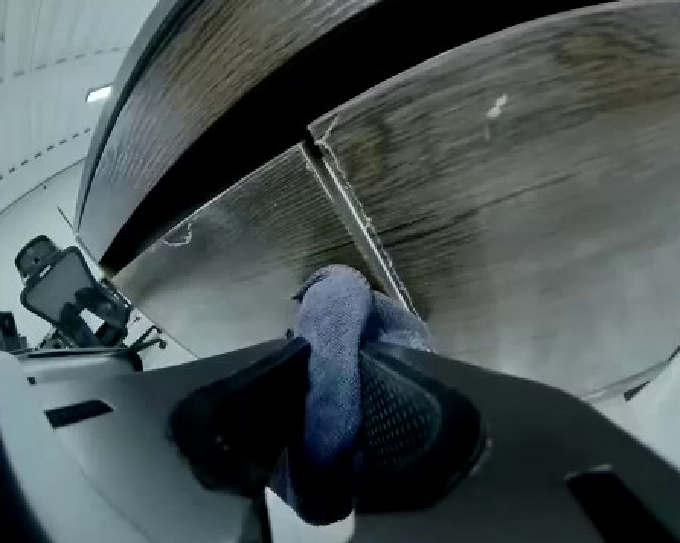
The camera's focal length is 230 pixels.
Could you estimate how far the point at (453, 134) is from the camera in millimeters?
75 millimeters.
Could you estimate how far the point at (432, 305) is from the camera in millimeters?
146 millimeters.
Could you estimate how far the point at (246, 40) is from the camera in millimeters?
56 millimeters.
